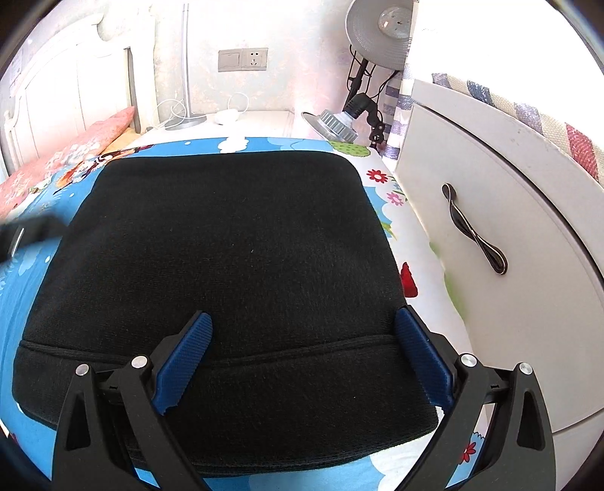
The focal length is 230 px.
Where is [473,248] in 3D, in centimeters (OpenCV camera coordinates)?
(16.0, -0.2, 17.8)

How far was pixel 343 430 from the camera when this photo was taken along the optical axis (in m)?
0.076

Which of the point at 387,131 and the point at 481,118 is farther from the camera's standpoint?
the point at 387,131

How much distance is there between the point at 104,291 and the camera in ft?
0.347

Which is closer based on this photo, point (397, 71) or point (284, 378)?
point (284, 378)

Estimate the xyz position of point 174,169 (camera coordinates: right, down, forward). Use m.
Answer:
(-0.116, -0.073, 0.178)

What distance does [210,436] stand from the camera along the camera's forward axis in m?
0.071

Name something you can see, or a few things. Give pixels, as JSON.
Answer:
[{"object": "cartoon sheet", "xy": [17, 299]}]

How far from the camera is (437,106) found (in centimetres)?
21.1

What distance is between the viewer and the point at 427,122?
24.4cm

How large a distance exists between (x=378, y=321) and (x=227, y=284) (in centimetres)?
8.2

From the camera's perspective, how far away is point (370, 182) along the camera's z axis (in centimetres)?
32.4

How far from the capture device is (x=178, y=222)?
0.143 m

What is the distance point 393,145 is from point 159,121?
0.836 m

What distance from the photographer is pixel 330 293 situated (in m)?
0.121

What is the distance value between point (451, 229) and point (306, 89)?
707 millimetres

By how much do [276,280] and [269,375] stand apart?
51 millimetres

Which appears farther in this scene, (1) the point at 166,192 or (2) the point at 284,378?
(1) the point at 166,192
